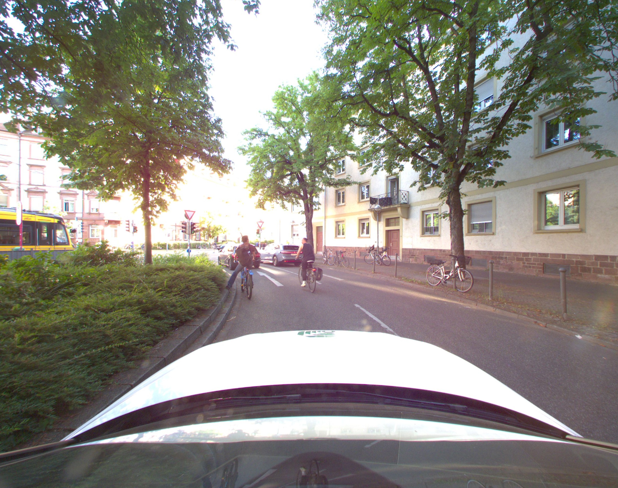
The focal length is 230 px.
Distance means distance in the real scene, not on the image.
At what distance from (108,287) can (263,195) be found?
18418 millimetres

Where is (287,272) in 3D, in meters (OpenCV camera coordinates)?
(-1.32, 1.50, 11.78)

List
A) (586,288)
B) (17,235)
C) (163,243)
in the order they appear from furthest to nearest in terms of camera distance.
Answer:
(163,243) > (17,235) > (586,288)

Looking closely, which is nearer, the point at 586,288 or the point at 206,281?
the point at 206,281

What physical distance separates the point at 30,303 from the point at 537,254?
46.6 ft

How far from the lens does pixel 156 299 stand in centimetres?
359

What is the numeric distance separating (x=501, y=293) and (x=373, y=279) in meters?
4.54

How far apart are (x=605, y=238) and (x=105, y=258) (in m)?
16.7

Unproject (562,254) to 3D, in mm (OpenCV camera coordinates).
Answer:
(9173, 446, 8504)

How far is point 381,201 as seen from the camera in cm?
1699

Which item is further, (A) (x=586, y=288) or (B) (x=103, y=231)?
(B) (x=103, y=231)

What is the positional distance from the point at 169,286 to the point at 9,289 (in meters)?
2.03

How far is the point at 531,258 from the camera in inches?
372

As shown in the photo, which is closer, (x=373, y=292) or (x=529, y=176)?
(x=373, y=292)

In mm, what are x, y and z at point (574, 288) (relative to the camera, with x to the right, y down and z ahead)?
(7875, 1372, 6987)

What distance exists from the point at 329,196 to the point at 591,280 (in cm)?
1839

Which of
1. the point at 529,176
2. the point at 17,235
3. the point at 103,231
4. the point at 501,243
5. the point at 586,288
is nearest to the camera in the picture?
the point at 586,288

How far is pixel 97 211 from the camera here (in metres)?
34.4

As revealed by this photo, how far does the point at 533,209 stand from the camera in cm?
949

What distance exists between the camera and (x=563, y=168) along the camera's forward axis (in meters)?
8.55

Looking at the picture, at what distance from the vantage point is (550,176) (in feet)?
29.3

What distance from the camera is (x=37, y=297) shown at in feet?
11.1

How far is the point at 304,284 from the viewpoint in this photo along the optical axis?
7550 millimetres
